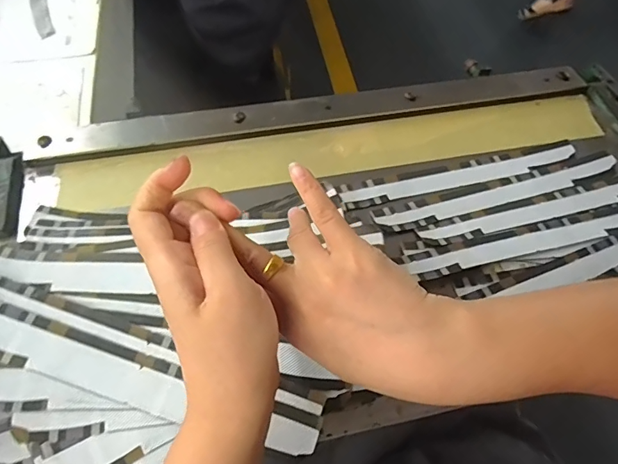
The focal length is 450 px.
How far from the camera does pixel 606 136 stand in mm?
486

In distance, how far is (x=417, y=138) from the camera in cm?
46.4

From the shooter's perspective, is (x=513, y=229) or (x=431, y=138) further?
(x=431, y=138)

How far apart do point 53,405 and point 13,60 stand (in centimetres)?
54.8

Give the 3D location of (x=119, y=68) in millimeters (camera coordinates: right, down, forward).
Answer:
(-296, -255, 701)

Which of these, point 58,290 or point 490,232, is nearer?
point 58,290

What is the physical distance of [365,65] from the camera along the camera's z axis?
2.089 m

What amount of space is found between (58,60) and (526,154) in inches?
24.73

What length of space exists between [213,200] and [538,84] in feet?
1.388

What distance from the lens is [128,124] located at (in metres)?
0.433

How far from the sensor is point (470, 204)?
0.424 meters

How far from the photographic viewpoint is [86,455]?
0.975ft

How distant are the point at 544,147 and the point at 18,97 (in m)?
0.656

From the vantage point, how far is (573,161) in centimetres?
45.6

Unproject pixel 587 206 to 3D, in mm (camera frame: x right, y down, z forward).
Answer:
(261, -24, 428)

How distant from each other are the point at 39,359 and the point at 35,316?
0.102 ft

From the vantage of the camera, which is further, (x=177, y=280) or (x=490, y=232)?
(x=490, y=232)

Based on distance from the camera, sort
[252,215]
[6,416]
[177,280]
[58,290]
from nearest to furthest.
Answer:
[177,280]
[6,416]
[58,290]
[252,215]

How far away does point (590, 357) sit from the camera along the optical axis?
23.6cm

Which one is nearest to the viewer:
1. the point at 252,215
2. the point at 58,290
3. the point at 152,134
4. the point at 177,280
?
the point at 177,280

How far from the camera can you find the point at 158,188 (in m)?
0.232

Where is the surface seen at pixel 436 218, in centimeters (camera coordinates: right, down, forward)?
(11.7, -1.2, 41.6)

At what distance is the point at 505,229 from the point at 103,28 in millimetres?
647
